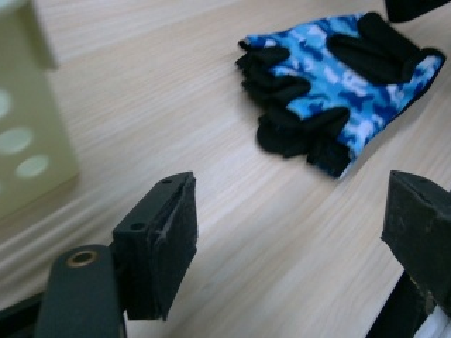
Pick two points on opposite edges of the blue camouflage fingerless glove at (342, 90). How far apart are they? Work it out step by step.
Real size ≈ 8.1 cm
Opposite edges: (283, 31), (381, 129)
Apparent size = √((381 − 283)² + (129 − 31)²) = 139 px
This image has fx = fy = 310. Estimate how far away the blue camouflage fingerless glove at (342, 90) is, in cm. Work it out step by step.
Depth = focal length × real size / apparent size = 310 × 8.1 / 139 = 18.1 cm
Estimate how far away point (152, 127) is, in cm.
14.7
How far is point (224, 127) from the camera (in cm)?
15.8
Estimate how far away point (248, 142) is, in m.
0.157
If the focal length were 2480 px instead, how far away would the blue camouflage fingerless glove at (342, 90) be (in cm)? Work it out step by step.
Depth = focal length × real size / apparent size = 2480 × 8.1 / 139 = 144.5 cm
